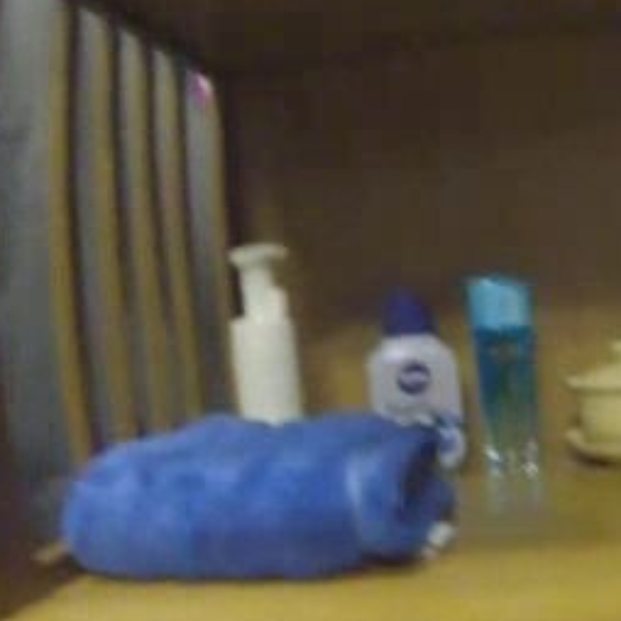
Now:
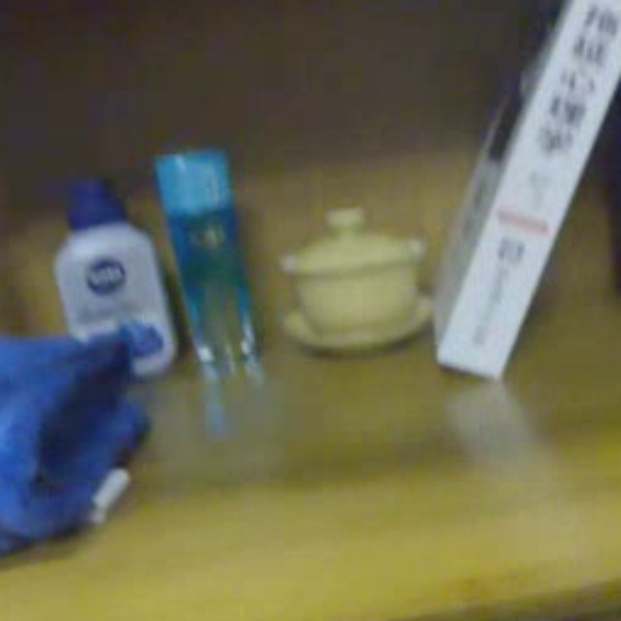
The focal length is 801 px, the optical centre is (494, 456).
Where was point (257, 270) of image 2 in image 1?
[544, 387]
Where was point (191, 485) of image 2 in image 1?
[501, 540]
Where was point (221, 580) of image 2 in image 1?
[545, 600]
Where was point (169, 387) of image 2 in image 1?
[461, 479]
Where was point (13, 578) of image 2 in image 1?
[355, 587]
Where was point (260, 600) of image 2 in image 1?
[581, 613]
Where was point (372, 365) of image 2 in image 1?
out of view
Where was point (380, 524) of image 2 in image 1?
out of view
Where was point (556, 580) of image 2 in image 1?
out of view
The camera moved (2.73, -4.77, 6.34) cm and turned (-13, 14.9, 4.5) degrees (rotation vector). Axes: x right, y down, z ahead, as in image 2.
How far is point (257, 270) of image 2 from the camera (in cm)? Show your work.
Match in image 1: (544, 387)
Lens distortion: too large to triangulate
Depth: about 48.8 cm
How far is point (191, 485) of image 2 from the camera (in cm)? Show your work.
Match in image 1: (501, 540)
Lens distortion: too large to triangulate
Depth: about 29.8 cm
